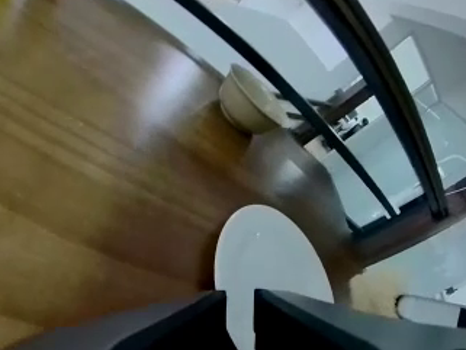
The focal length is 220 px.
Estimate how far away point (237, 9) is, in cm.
157.6
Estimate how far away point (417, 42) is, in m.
2.37
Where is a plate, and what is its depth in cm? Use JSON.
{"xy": [262, 250], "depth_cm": 20.0}
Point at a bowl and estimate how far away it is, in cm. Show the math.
Pixel: (251, 108)
Endpoints: (224, 82), (273, 127)
Span in the image = sqrt((273 - 224)^2 + (127 - 82)^2) = 67 px
Actual span: about 8.3 cm
Distance = focal length * actual span / span in the image = 220 * 8.3 / 67 = 27.3 cm
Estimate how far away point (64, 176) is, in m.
0.10
